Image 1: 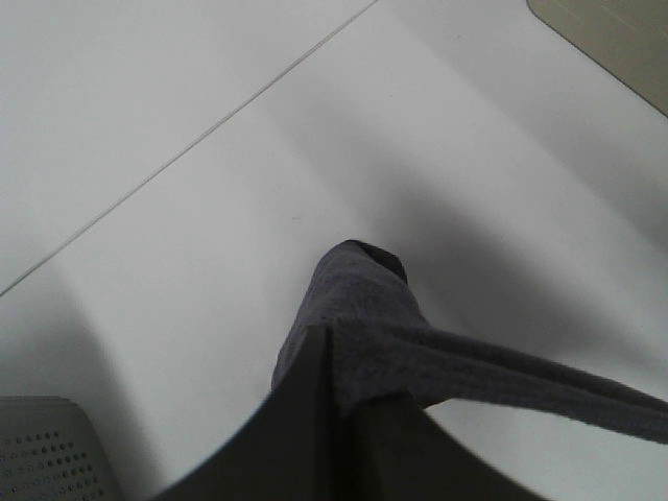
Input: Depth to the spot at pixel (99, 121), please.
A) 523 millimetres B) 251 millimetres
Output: A) 523 millimetres
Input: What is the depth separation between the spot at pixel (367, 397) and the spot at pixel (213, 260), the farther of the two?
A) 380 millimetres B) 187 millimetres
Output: A) 380 millimetres
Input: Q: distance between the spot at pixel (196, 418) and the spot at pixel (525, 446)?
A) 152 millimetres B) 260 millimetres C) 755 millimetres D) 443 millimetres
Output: B) 260 millimetres
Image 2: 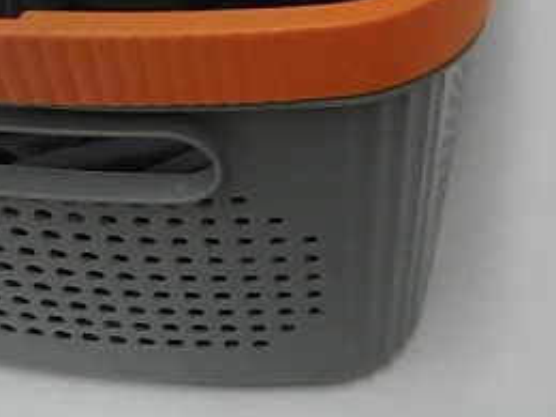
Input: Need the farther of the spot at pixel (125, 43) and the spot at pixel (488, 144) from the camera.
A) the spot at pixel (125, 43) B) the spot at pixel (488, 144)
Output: B) the spot at pixel (488, 144)
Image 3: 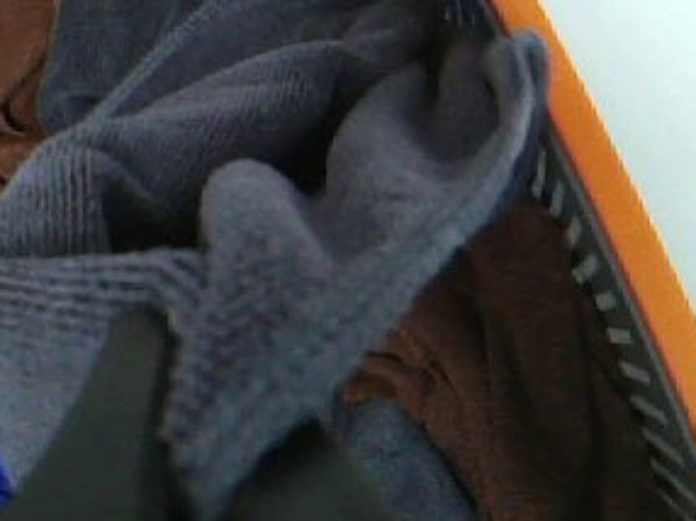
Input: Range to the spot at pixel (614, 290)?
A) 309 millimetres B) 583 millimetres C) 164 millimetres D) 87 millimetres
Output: A) 309 millimetres
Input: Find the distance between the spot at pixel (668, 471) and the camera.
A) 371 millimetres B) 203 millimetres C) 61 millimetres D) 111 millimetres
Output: A) 371 millimetres
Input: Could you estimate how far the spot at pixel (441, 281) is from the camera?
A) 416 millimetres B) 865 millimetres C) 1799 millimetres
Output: A) 416 millimetres
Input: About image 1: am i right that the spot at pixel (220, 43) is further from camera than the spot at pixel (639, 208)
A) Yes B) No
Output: A) Yes
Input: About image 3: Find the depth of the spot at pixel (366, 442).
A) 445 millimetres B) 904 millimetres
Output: A) 445 millimetres
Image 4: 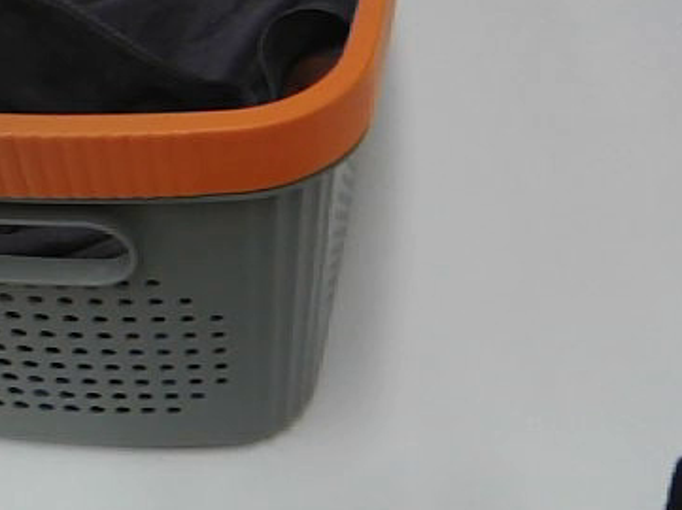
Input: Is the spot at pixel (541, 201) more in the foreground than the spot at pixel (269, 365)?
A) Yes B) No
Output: B) No
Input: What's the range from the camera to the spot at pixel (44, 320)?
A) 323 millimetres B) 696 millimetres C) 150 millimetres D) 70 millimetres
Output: A) 323 millimetres
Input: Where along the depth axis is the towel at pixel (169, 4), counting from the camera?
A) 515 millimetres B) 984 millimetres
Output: A) 515 millimetres
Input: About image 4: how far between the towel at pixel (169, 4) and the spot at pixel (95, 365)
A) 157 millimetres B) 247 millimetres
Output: B) 247 millimetres
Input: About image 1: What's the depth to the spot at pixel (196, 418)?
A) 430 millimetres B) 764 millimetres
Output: A) 430 millimetres
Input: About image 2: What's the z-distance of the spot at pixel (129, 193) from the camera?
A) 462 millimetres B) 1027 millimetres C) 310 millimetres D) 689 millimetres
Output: C) 310 millimetres
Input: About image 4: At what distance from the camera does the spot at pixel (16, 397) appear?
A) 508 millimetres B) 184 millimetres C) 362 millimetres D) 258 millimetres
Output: C) 362 millimetres
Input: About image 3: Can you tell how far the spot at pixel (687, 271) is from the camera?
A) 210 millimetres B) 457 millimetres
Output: B) 457 millimetres
